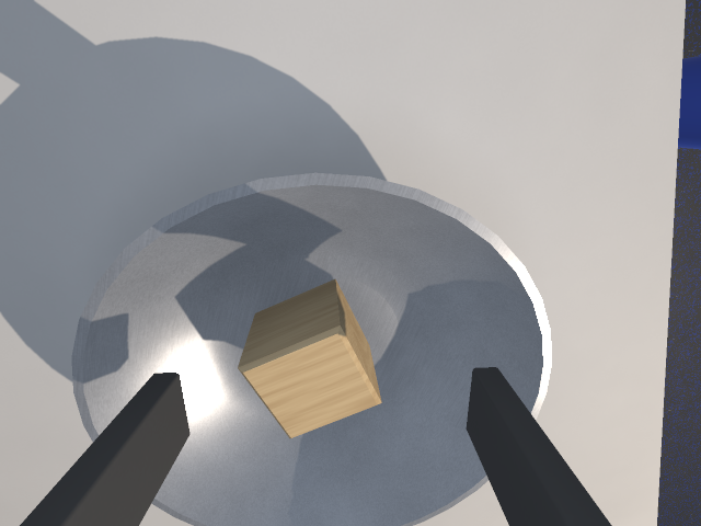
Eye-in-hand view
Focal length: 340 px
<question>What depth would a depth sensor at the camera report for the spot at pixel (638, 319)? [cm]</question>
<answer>16.5 cm</answer>
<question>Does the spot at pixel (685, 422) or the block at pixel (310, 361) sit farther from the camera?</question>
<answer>the spot at pixel (685, 422)</answer>
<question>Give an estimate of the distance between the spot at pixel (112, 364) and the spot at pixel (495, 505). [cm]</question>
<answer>22.9 cm</answer>
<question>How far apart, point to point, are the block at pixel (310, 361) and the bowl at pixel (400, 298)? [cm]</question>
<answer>5.1 cm</answer>
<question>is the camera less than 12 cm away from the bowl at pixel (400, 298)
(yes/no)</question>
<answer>no</answer>
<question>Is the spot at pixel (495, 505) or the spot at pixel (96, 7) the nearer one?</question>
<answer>the spot at pixel (96, 7)</answer>
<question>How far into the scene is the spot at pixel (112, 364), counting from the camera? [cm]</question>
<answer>11.3 cm</answer>
